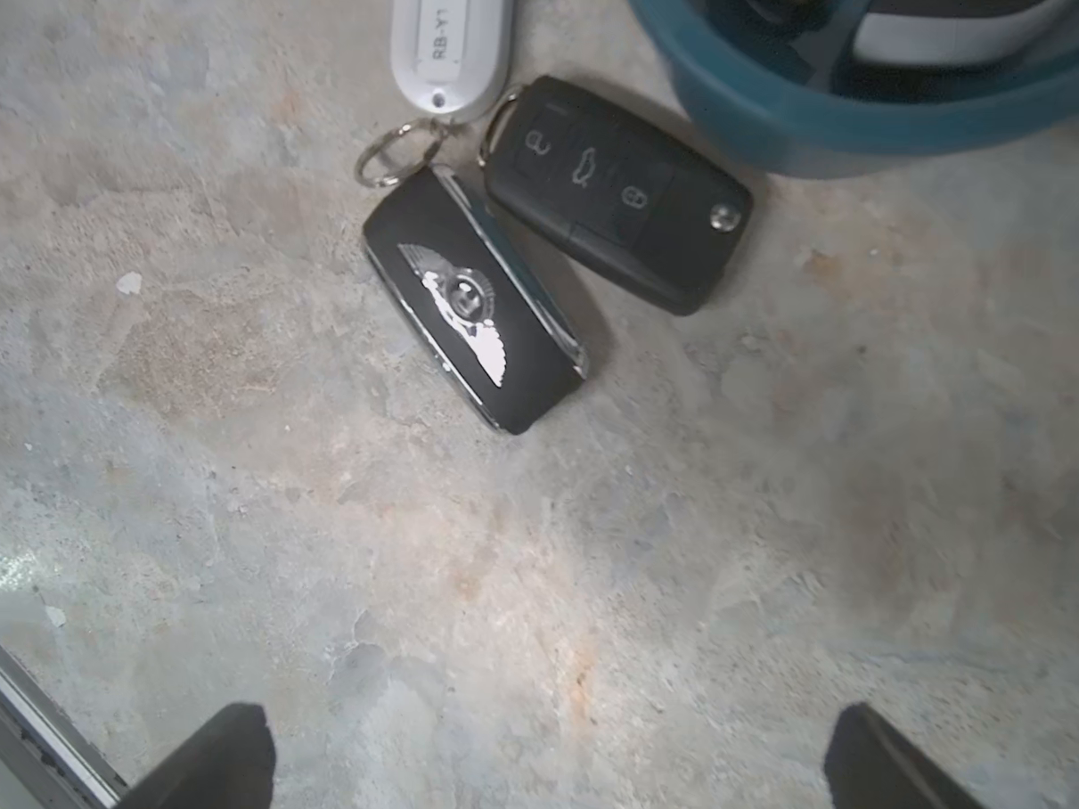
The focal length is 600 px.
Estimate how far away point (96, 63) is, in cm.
19.5
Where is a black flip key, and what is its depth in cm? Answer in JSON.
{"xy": [635, 206], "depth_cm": 14.5}
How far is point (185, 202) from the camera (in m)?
0.191
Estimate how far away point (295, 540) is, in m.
0.189
